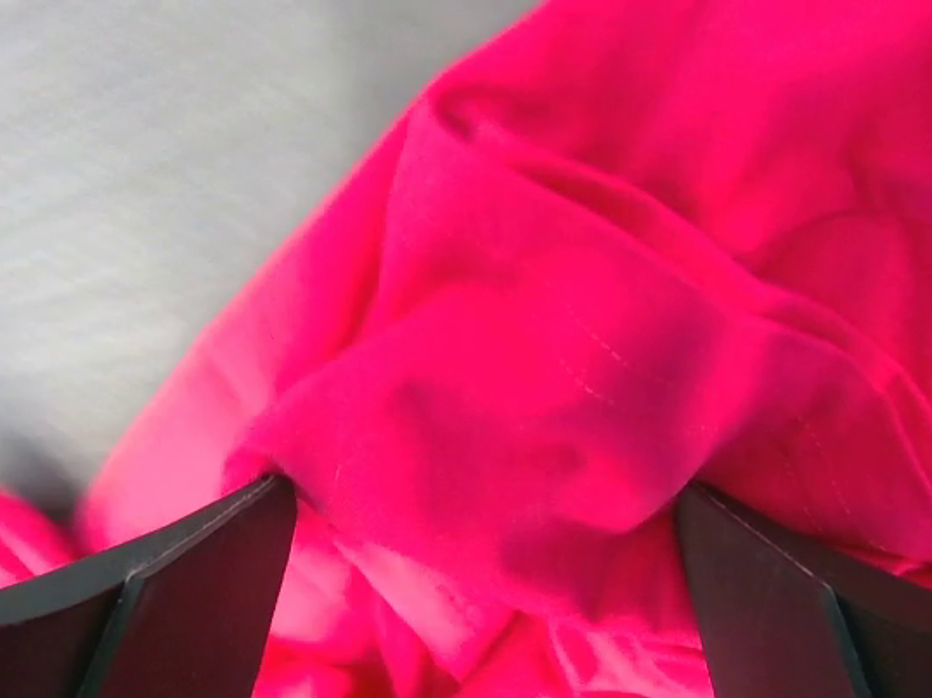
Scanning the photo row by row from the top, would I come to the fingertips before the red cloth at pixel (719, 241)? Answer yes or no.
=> no
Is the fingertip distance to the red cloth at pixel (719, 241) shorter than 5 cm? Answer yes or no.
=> no
